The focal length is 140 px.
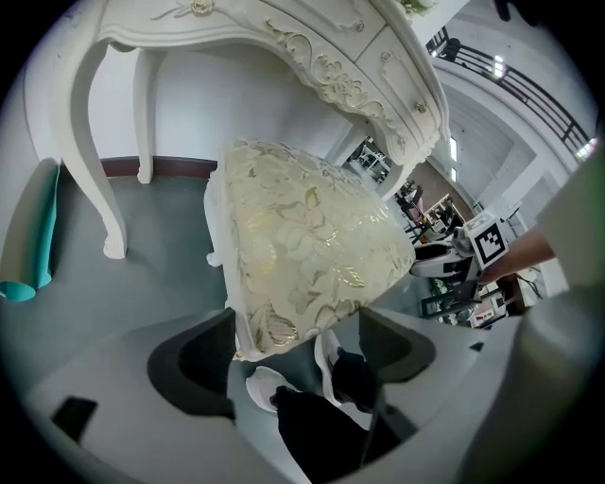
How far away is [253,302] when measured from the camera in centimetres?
8.2

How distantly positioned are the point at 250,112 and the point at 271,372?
96.6 cm

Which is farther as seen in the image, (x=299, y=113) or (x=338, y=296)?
(x=299, y=113)

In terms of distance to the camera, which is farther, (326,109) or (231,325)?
(326,109)

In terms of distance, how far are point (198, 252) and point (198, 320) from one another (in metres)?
0.501

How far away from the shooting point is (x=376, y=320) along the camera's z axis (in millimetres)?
77

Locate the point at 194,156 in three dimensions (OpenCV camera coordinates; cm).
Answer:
(-51.3, -40.8, 53.2)

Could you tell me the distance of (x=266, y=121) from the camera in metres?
0.517

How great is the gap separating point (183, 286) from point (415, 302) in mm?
1712

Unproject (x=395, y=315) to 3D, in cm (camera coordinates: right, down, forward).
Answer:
(6.2, 4.9, 7.8)

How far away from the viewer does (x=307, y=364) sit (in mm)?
419

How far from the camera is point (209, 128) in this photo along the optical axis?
0.449 m

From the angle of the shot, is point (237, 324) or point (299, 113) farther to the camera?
point (299, 113)

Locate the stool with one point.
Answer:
[313, 256]

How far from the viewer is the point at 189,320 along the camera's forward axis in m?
0.062

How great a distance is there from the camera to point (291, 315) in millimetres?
87

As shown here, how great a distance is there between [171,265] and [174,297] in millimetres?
112

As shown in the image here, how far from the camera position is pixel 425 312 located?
1.025 m
